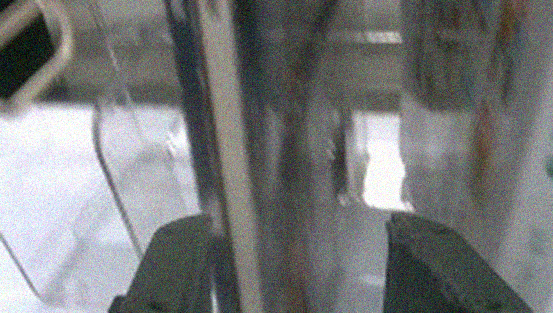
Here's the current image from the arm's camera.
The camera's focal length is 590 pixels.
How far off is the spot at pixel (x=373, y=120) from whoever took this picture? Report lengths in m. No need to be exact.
0.40 m
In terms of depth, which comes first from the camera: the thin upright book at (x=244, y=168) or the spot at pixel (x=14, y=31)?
the thin upright book at (x=244, y=168)
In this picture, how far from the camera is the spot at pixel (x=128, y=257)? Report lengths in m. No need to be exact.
0.33 m
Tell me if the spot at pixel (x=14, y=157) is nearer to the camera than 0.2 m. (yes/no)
no
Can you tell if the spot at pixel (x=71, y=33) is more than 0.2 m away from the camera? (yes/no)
yes
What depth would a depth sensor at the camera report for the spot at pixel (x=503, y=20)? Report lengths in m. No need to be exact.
0.16 m
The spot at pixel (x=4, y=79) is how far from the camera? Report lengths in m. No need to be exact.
0.29 m
